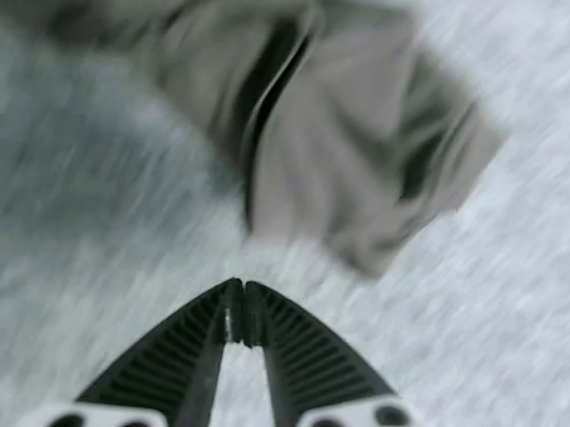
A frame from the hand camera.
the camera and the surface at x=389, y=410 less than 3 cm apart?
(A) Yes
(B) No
(B)
